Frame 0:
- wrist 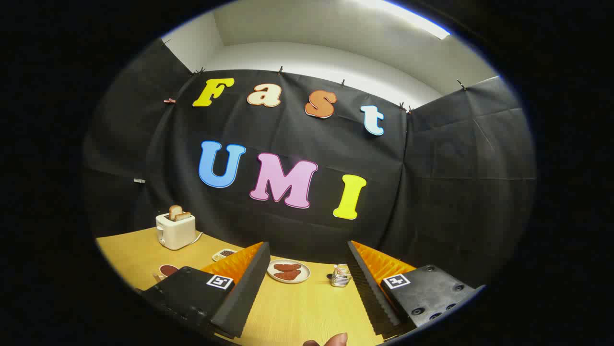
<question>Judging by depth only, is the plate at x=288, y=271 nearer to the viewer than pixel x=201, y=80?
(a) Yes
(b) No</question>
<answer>(a)</answer>
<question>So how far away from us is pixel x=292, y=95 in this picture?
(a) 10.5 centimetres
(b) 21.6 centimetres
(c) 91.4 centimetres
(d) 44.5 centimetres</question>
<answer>(c)</answer>
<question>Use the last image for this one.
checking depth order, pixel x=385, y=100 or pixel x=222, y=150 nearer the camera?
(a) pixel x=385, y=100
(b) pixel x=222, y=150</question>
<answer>(b)</answer>
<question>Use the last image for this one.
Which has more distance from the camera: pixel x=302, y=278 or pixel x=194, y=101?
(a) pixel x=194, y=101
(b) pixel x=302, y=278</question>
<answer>(a)</answer>
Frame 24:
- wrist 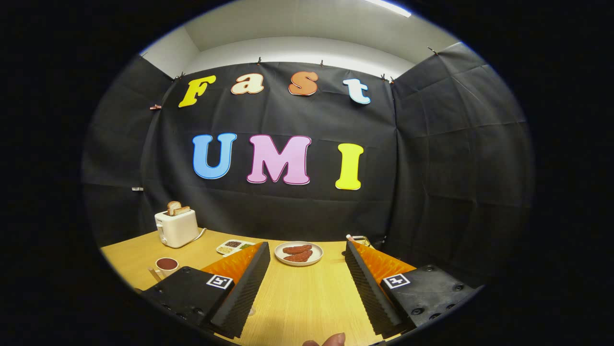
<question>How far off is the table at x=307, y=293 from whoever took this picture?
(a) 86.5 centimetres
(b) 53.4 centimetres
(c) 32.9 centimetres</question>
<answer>(c)</answer>
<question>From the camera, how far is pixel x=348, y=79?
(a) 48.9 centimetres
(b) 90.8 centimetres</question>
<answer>(b)</answer>
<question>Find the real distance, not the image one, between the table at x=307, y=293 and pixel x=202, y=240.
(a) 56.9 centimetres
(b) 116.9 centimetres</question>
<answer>(a)</answer>
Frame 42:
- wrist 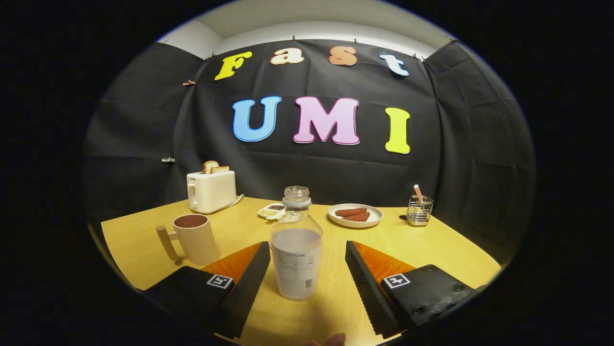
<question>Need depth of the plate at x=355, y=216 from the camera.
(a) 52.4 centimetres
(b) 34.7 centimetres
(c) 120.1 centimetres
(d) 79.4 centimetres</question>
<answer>(a)</answer>
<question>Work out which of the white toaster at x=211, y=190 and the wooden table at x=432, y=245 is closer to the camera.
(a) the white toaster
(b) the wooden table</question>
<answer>(b)</answer>
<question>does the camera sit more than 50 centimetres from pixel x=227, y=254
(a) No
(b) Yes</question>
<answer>(a)</answer>
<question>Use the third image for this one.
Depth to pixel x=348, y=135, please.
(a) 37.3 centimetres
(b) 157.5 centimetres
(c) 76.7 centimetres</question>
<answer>(c)</answer>
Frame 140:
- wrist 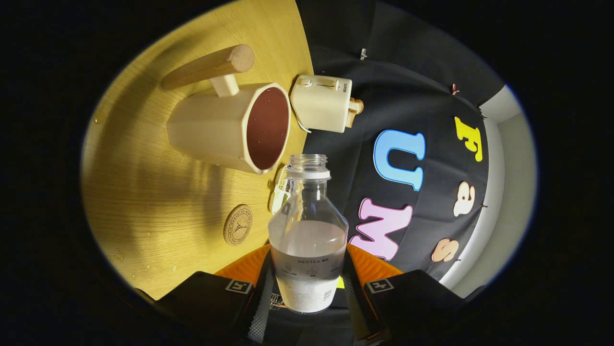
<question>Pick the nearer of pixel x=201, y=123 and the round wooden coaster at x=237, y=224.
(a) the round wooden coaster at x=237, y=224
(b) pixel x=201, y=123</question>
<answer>(b)</answer>
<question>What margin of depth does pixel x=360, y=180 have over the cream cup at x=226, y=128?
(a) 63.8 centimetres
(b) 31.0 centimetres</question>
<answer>(a)</answer>
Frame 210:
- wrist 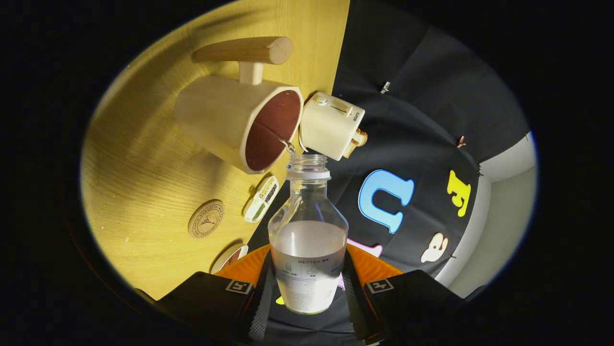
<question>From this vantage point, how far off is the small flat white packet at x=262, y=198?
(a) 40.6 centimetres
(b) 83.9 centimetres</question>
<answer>(a)</answer>
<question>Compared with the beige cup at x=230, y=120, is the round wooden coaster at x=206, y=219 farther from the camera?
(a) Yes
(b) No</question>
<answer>(a)</answer>
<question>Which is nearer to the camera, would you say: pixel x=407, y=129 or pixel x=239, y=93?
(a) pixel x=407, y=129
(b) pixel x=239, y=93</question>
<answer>(b)</answer>
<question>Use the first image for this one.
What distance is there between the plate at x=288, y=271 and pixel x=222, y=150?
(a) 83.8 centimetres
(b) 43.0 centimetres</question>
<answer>(a)</answer>
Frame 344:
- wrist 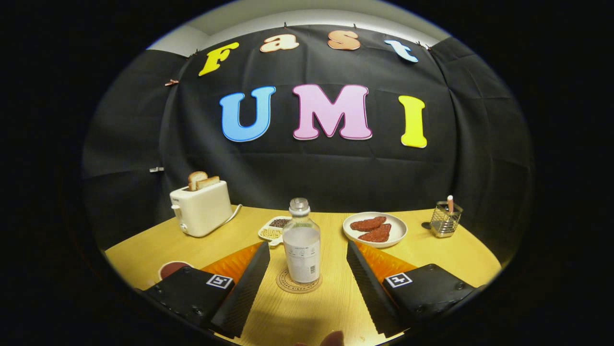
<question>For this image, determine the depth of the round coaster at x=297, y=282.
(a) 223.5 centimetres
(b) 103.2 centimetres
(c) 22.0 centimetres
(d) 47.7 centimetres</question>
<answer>(c)</answer>
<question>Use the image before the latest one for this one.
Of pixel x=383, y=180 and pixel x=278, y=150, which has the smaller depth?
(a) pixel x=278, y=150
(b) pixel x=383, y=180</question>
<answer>(a)</answer>
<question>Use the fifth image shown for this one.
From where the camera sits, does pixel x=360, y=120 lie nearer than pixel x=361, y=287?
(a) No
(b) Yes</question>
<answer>(a)</answer>
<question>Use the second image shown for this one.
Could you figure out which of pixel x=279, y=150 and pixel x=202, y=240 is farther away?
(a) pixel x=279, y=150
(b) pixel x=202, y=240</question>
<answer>(a)</answer>
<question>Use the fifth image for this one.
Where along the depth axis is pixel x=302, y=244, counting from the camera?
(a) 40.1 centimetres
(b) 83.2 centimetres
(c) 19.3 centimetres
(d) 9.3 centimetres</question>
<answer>(d)</answer>
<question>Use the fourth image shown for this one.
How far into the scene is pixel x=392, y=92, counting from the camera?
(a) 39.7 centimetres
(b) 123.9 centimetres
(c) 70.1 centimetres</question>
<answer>(c)</answer>
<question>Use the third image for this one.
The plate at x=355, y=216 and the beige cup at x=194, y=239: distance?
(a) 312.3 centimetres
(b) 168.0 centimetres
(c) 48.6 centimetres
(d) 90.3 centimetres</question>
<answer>(c)</answer>
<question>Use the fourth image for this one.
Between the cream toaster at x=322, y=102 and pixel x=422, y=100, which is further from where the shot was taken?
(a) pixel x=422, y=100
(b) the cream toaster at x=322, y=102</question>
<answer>(a)</answer>
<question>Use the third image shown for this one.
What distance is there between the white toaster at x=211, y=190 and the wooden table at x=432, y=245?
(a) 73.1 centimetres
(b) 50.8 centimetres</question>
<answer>(a)</answer>
